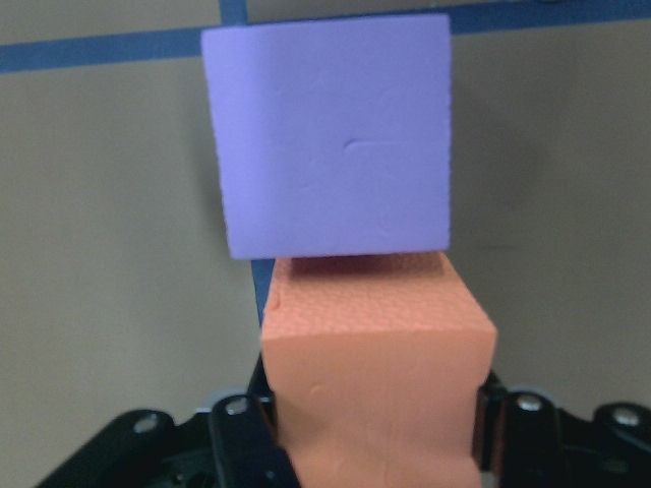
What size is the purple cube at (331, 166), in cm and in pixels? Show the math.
True size ≈ 5.6 cm
Edges: (325, 20), (335, 254)
Apparent size = √((335 − 325)² + (254 − 20)²) = 234 px
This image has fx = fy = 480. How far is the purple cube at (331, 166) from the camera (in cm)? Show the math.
Distance from the camera = focal length × true size / apparent size = 480 × 5.6 / 234 = 11.5 cm
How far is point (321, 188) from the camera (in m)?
0.12
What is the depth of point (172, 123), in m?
0.18
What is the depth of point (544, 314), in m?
0.20
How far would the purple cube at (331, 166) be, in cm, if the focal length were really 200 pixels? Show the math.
Distance from the camera = focal length × true size / apparent size = 200 × 5.6 / 234 = 4.8 cm
